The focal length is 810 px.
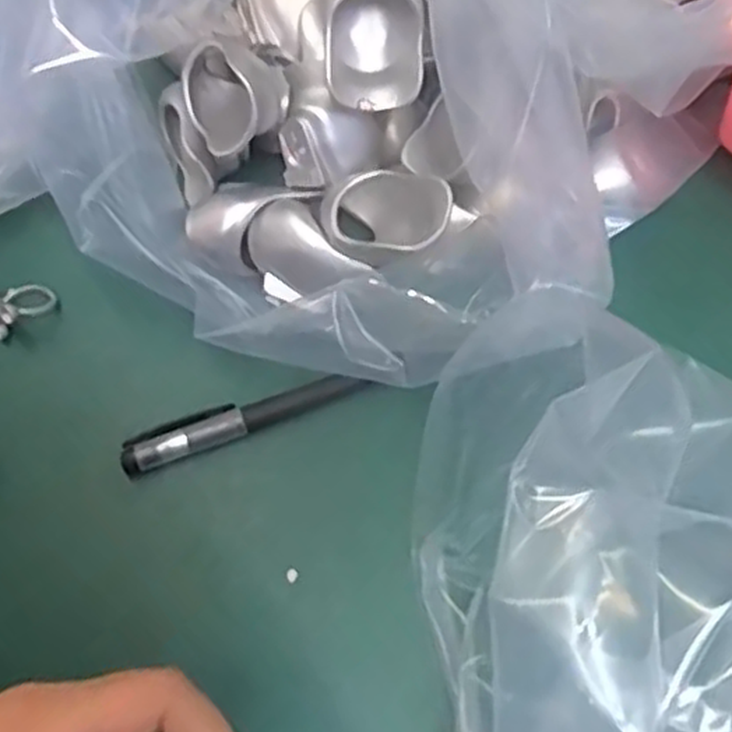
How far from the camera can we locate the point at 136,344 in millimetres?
323

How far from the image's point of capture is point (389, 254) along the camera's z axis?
0.974ft

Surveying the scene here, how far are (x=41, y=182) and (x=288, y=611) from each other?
0.179 metres

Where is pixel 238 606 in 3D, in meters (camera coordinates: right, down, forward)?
(-0.044, 0.080, 0.299)

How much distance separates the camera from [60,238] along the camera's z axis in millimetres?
328

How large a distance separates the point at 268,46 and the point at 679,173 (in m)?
0.185

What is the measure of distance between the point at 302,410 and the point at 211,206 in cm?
8.6

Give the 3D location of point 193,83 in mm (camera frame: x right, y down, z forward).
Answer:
(-70, -115, 316)

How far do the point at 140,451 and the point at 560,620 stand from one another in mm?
163

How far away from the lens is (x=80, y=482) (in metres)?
0.308

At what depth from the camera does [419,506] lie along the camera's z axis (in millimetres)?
294

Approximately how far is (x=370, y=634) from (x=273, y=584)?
38mm

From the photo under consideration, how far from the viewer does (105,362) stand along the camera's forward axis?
32.1 centimetres

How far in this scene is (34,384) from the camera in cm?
31.9

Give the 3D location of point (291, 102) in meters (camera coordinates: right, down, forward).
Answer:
(-0.029, -0.102, 0.301)

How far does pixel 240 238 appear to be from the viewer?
310 millimetres

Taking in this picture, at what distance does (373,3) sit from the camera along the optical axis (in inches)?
11.64

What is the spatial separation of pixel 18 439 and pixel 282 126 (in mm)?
151
